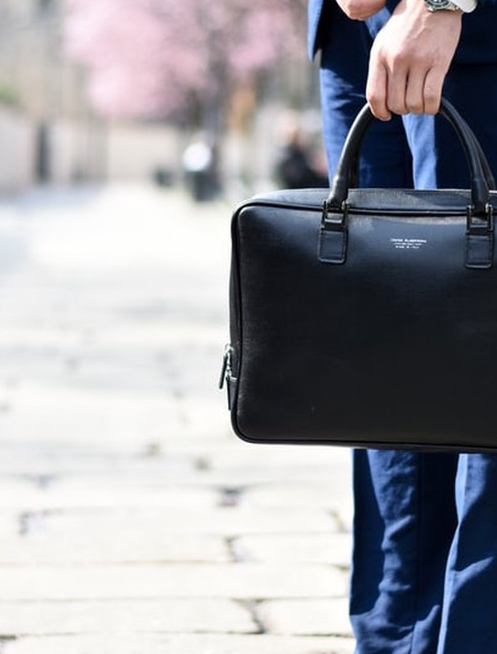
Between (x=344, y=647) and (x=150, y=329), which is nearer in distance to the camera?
(x=344, y=647)

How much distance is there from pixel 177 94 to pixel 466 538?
76.2 m

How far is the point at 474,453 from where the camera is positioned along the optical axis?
3.44m

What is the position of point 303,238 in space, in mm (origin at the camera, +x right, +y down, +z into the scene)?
(70, -113, 3311)

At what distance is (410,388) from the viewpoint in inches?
129

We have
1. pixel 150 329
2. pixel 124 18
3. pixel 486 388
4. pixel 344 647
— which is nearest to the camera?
pixel 486 388

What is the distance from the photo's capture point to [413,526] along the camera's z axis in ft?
12.2

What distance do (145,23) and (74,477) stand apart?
192 ft

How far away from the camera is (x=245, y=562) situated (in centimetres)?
584

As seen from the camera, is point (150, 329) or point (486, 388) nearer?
point (486, 388)

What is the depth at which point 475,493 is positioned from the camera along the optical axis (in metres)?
3.55

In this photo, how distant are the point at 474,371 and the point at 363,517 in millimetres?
642

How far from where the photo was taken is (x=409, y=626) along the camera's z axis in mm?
3719

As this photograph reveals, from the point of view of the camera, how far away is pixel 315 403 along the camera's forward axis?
3.34m

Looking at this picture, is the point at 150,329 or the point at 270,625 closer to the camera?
the point at 270,625

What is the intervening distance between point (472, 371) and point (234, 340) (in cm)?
36

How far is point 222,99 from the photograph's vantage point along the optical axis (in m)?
56.9

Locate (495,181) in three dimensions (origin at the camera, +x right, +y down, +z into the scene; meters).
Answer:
(0.34, -0.20, 3.50)

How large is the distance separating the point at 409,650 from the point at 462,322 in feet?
2.18

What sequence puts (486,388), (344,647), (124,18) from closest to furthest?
(486,388) < (344,647) < (124,18)

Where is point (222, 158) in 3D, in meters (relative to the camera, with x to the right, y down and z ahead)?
(-0.59, -3.87, 59.37)

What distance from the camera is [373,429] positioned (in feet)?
10.9

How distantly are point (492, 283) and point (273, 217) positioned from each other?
1.00 feet
